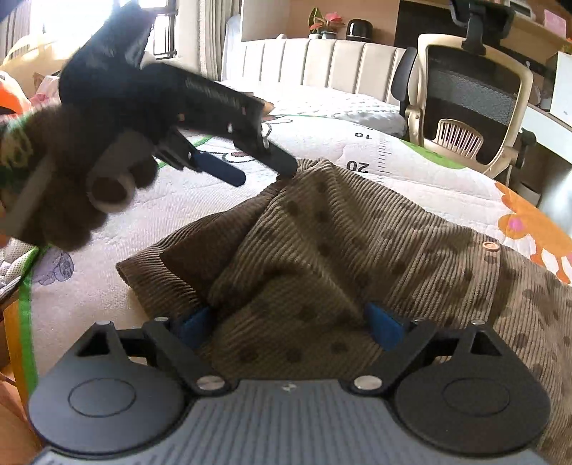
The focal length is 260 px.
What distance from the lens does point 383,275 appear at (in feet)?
0.45

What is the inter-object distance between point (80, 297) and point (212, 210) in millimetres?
153

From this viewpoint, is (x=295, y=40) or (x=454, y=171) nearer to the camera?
(x=454, y=171)

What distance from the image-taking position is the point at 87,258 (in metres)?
0.19

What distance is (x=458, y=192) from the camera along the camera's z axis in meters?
0.32

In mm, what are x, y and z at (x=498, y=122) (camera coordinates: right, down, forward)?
(787, -449, 703)

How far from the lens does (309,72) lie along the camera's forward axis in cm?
142.2

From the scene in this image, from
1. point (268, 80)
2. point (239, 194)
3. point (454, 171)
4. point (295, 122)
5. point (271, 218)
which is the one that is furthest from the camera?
point (268, 80)

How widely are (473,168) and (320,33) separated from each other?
4.562ft

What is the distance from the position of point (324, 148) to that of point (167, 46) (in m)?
2.65

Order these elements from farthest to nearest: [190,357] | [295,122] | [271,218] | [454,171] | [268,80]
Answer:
[268,80], [295,122], [454,171], [271,218], [190,357]

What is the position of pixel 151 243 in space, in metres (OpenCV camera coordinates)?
(-0.123, 0.001, 0.218)

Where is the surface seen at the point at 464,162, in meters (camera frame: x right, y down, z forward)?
(0.666, -0.305, 0.833)

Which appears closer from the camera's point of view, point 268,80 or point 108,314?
point 108,314

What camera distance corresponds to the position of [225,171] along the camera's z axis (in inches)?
9.48

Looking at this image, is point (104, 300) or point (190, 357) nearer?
point (190, 357)

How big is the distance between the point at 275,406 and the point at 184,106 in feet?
0.47

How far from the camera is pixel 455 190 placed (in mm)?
318

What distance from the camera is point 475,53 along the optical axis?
1.848ft

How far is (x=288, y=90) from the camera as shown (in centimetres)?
120.5

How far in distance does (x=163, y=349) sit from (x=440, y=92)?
116.1 centimetres

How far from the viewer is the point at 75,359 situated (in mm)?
52

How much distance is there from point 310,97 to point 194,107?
3.413 feet
